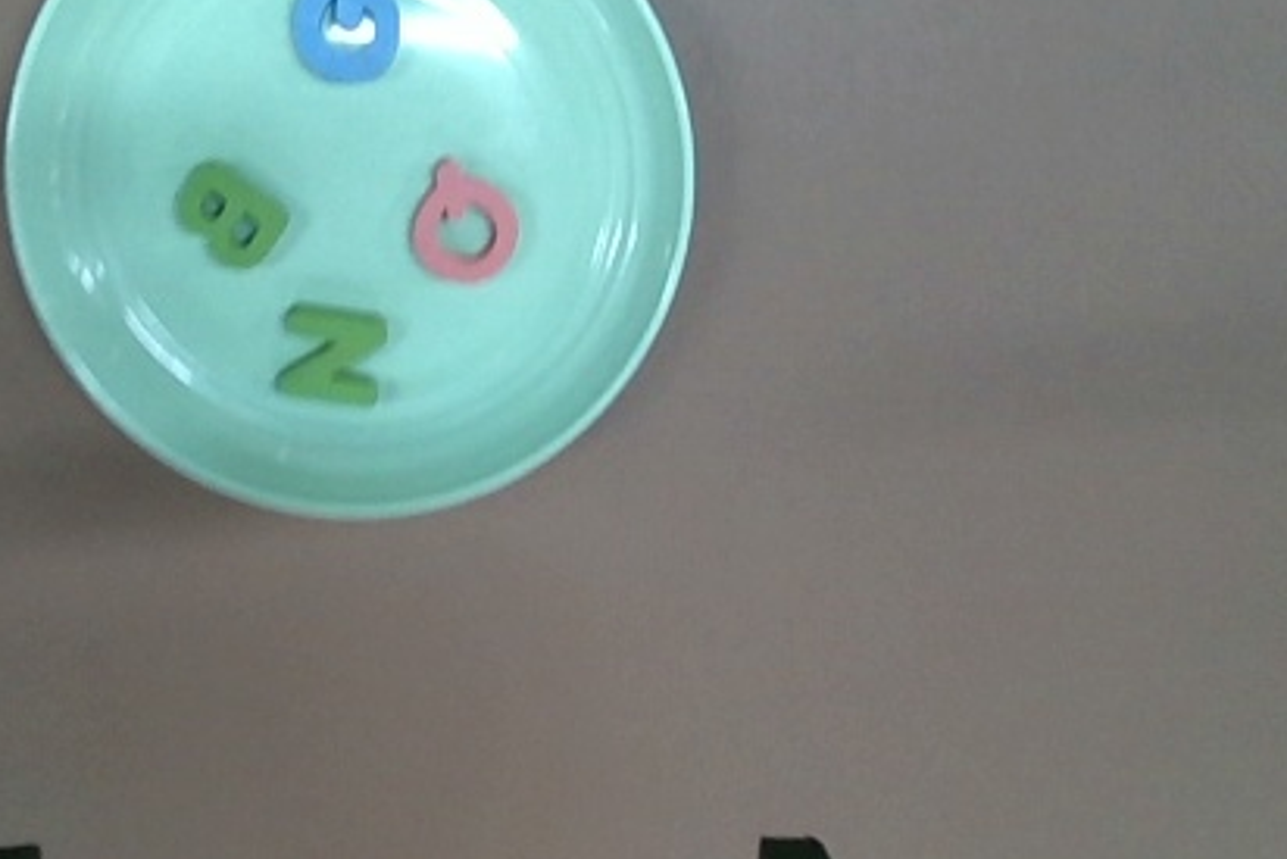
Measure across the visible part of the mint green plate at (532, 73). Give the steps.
Real size ≈ 19.7 cm
Edge pixels: (7, 171), (691, 171)
Size in pixels = 691 - 7 = 684 px
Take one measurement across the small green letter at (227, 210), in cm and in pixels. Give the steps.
Real size ≈ 3.2 cm
Edge pixels: (191, 174), (268, 251)
Size in pixels = √((268 - 191)² + (251 - 174)²) = 109 px
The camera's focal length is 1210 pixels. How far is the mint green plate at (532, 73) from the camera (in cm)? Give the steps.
Depth = focal length · real size / size in pixels = 1210 · 19.7 / 684 = 34.8 cm
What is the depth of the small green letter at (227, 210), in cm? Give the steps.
Depth = focal length · real size / size in pixels = 1210 · 3.2 / 109 = 35.5 cm
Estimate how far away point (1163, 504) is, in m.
0.425
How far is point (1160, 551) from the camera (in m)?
0.431
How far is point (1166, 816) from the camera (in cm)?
46.6
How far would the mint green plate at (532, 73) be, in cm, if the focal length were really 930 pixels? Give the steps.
Depth = focal length · real size / size in pixels = 930 · 19.7 / 684 = 26.8 cm
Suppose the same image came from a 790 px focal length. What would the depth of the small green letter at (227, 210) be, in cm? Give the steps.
Depth = focal length · real size / size in pixels = 790 · 3.2 / 109 = 23.2 cm
